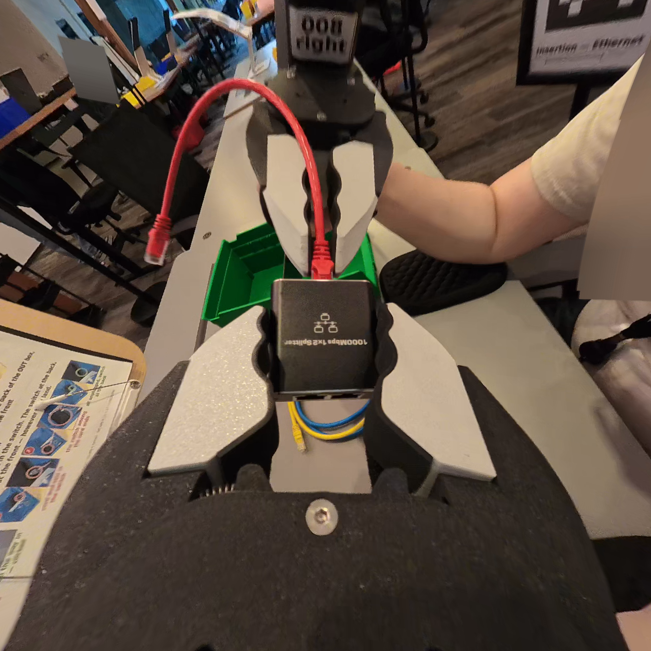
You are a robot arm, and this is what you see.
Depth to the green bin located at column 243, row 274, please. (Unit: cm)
The depth is 60.6 cm.
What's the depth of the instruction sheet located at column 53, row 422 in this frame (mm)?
Around 308 mm.
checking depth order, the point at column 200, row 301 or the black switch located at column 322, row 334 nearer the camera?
The black switch located at column 322, row 334 is the nearer one.
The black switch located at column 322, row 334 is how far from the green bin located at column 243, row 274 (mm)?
About 529 mm apart.
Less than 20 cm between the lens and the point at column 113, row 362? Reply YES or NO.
NO.
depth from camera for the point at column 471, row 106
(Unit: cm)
The depth is 192.8 cm.
